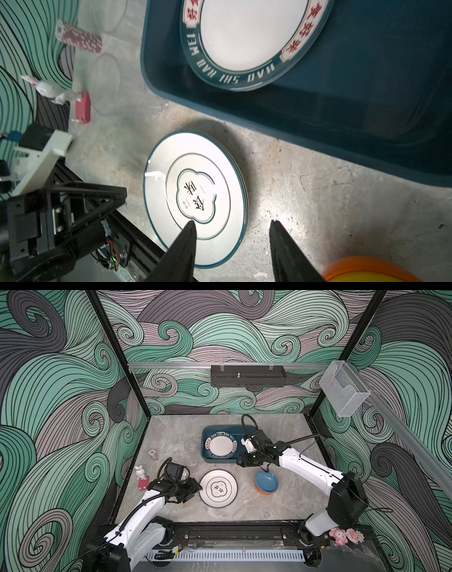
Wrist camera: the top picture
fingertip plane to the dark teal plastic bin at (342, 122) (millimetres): 104
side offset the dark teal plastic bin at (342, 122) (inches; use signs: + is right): 4.9
